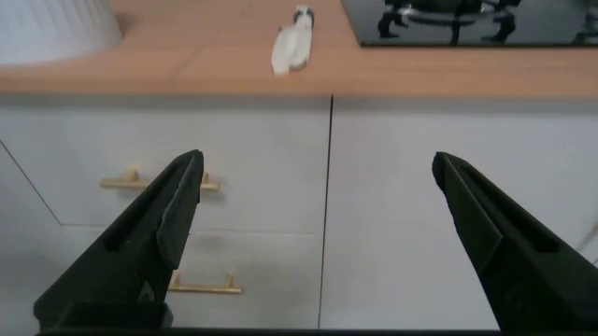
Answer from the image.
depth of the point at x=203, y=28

approximately 47 centimetres

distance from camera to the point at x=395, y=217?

approximately 46 centimetres

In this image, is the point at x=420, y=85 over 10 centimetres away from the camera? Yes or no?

yes

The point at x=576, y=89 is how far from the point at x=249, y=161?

approximately 36 centimetres

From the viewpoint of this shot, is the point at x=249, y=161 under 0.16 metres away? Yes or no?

no

